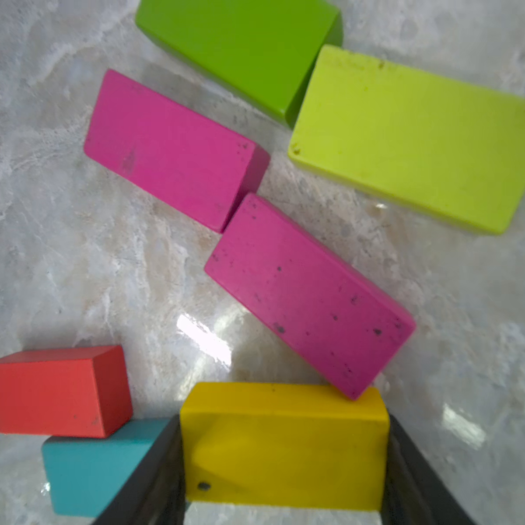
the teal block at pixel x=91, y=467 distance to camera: 11.6 centimetres
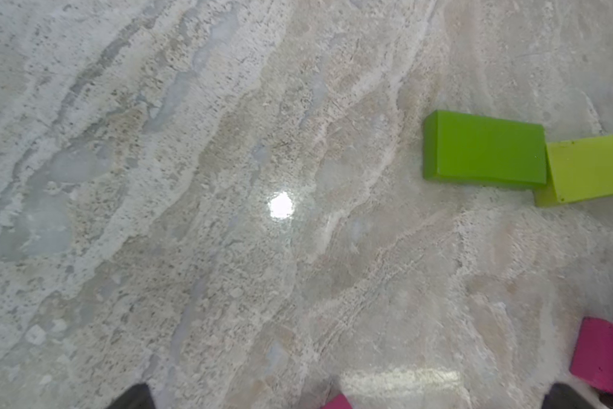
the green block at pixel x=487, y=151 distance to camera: 19.2 centimetres
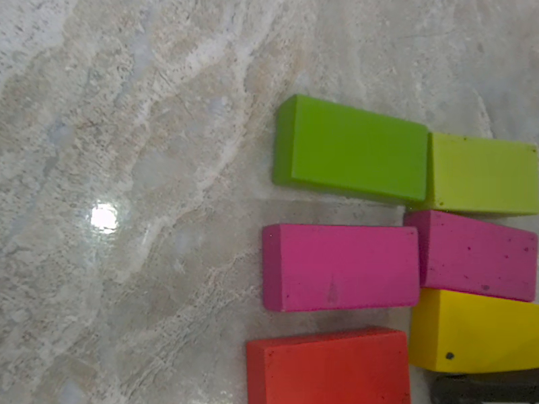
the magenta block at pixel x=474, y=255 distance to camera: 18.4 centimetres
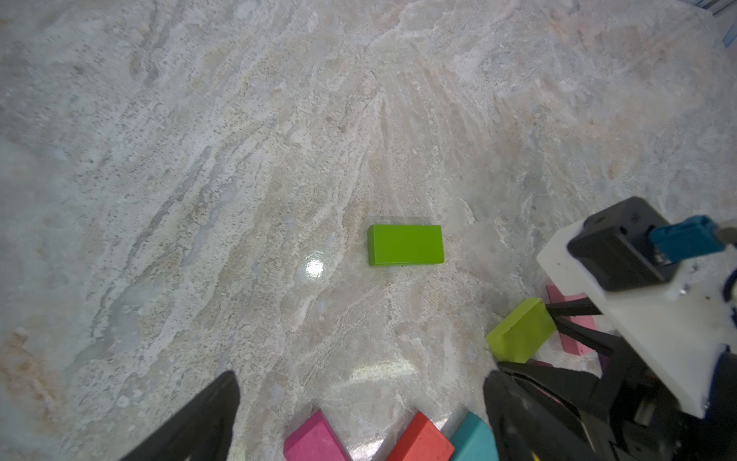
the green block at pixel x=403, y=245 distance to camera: 20.1 centimetres
